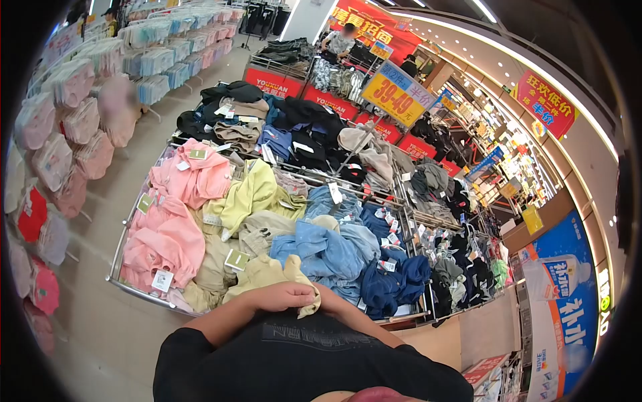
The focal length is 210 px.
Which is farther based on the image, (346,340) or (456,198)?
(456,198)

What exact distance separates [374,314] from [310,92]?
237.0 centimetres

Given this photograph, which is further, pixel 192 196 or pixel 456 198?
pixel 456 198

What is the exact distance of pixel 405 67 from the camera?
3468mm

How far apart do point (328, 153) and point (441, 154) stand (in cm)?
269.0

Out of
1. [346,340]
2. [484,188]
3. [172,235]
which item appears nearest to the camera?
[346,340]

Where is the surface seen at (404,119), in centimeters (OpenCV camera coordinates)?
(40.3, -39.5, 86.6)

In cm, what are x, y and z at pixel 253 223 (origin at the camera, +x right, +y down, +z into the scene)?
(-26.2, 8.1, 77.2)

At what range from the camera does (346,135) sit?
53.88 inches

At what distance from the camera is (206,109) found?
1.01 metres

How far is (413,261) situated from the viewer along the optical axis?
1021 mm

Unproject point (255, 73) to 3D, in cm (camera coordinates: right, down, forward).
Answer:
(-77.0, -153.8, 201.3)

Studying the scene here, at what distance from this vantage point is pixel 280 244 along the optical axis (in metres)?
0.68

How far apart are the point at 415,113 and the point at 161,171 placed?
3.858ft

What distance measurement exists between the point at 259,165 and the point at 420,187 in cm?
136.7

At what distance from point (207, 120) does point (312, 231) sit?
2.914ft

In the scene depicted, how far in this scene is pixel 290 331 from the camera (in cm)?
28.7

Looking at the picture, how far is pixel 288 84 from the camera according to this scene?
2.13 metres

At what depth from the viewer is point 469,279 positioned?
3.870ft

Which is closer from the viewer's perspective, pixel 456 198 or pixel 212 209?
pixel 212 209

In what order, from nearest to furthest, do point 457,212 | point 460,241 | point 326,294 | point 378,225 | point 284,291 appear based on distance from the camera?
1. point 284,291
2. point 326,294
3. point 378,225
4. point 460,241
5. point 457,212

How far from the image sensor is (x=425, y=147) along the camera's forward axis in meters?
2.91

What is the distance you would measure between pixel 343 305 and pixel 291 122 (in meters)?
1.15
